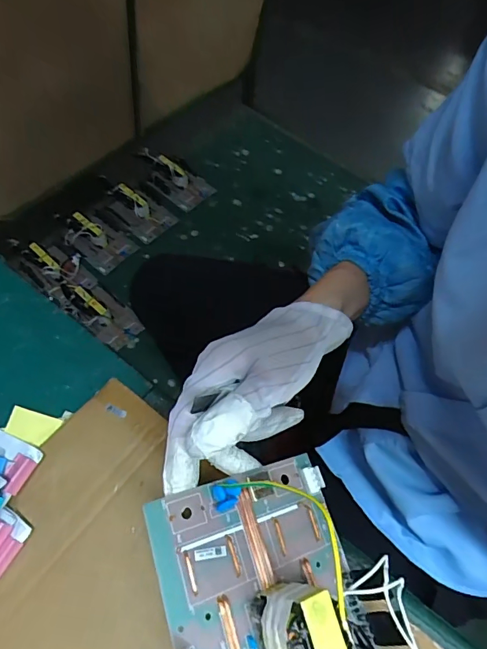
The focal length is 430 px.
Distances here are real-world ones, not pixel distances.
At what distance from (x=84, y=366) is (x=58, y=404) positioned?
37 mm

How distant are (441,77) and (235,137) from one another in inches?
55.36

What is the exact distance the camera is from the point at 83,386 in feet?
1.200

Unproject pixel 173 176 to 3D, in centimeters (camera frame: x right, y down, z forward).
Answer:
(-18.2, -38.6, 113.3)

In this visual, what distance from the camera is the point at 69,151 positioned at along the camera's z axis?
1110 millimetres

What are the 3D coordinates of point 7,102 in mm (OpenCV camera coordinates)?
(-524, -493, 961)

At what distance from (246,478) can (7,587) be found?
0.580ft

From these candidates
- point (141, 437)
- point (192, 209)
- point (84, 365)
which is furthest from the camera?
point (192, 209)

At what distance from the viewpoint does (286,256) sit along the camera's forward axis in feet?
3.587

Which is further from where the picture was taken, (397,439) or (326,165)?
(326,165)

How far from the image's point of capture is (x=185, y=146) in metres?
1.159

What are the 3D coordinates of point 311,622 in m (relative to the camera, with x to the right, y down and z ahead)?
(0.030, 0.133, 0.193)

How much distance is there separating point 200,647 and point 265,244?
3.125 ft

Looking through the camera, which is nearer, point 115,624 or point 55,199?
point 115,624

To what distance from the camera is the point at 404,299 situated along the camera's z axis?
1.155 ft

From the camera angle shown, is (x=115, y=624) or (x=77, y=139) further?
(x=77, y=139)

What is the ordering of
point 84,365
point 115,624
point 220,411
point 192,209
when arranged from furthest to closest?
point 192,209
point 84,365
point 115,624
point 220,411

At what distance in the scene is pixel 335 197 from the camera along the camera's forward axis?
1.151 meters

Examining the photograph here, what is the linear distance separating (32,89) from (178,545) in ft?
3.437

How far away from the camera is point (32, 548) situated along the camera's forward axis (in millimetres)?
297

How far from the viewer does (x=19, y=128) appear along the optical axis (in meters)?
1.038

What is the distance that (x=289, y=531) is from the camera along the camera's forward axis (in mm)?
260

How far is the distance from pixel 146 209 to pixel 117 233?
9.7cm
